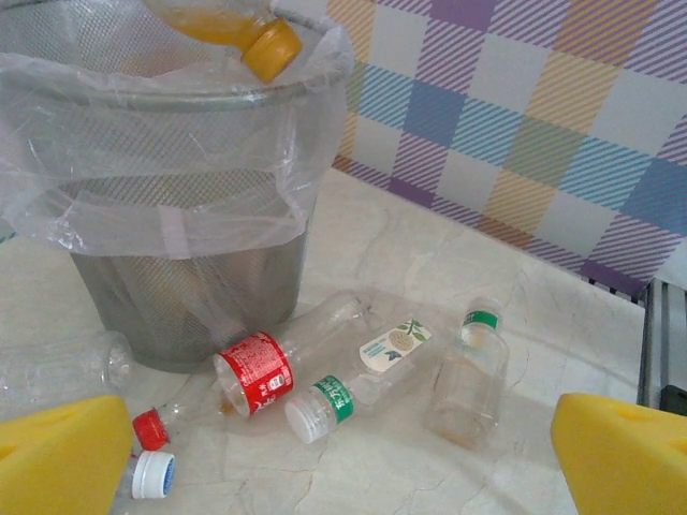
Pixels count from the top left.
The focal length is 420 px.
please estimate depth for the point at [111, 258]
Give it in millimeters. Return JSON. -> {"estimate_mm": 295}
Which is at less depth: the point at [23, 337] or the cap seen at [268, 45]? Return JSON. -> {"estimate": "cap seen at [268, 45]"}
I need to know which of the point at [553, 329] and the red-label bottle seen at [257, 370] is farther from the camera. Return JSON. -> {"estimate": "point at [553, 329]"}
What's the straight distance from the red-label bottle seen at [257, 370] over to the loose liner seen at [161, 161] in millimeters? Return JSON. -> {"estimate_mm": 193}
